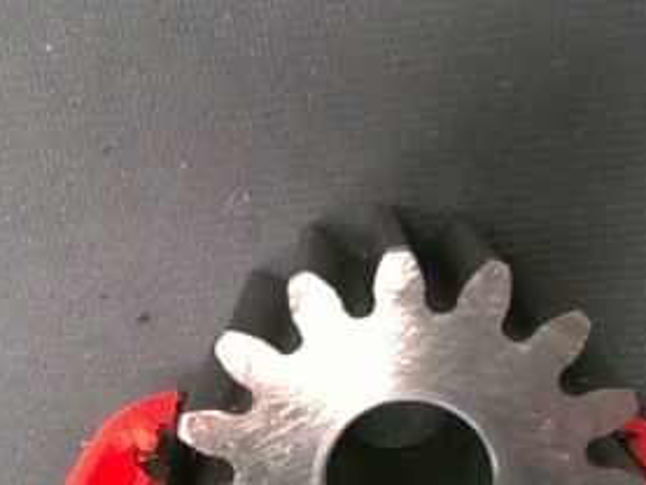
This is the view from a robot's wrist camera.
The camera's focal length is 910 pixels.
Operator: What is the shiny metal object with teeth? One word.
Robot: Gear
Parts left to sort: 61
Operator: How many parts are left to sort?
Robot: 61 parts
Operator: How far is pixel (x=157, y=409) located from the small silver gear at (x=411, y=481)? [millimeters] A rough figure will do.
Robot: 27 mm
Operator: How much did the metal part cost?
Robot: I can't tell its price from a photo.
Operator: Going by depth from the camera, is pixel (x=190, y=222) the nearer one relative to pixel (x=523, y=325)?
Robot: no
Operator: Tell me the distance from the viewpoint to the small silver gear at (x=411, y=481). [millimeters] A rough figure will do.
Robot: 89 mm
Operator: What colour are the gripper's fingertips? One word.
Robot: Red
